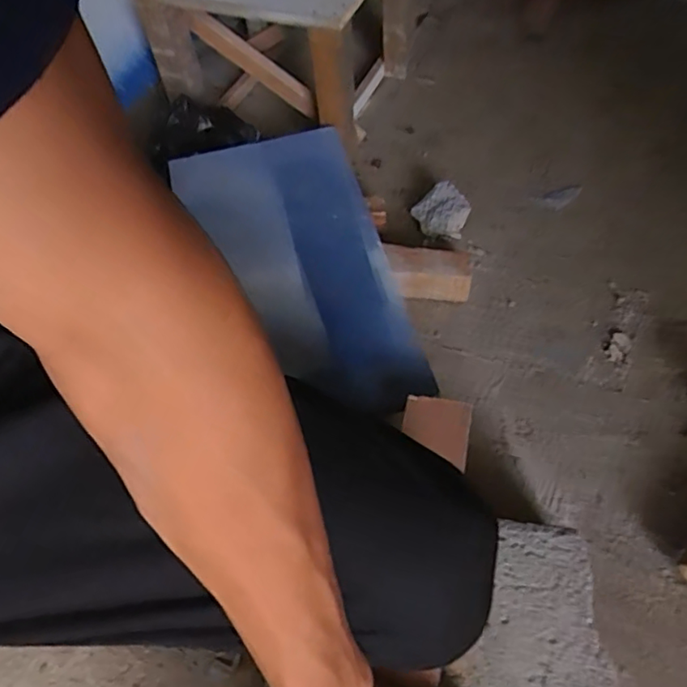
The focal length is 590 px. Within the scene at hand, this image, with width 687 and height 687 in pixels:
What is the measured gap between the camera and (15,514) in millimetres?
308

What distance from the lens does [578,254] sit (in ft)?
2.38

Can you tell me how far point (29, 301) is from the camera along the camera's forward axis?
17.6cm

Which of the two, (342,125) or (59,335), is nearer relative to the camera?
(59,335)

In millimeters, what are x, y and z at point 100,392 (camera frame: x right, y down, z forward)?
(-84, 17, 204)

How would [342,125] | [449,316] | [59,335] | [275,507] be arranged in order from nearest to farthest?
[59,335]
[275,507]
[449,316]
[342,125]

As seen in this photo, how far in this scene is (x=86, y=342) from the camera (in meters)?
0.19

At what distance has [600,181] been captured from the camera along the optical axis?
0.80 metres

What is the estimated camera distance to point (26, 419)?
1.024 feet

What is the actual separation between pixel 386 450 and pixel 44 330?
0.717 ft

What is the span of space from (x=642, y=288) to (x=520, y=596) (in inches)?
16.24

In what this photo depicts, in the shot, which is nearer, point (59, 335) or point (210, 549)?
point (59, 335)

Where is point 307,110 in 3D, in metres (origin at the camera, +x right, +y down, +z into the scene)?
(-0.050, -0.326, 0.825)

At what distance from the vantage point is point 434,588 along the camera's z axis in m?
0.32

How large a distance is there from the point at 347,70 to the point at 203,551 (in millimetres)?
652

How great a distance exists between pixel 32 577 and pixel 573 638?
13.94 inches

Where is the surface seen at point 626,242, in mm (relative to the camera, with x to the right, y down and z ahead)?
(359, -128, 747)

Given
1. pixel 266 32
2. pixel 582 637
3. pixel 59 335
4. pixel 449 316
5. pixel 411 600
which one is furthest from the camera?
pixel 266 32

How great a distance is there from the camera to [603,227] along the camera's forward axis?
0.77m

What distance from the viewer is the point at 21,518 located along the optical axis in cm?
30.9

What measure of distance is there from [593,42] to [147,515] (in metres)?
1.01

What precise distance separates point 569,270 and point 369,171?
0.992ft

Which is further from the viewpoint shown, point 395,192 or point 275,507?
point 395,192
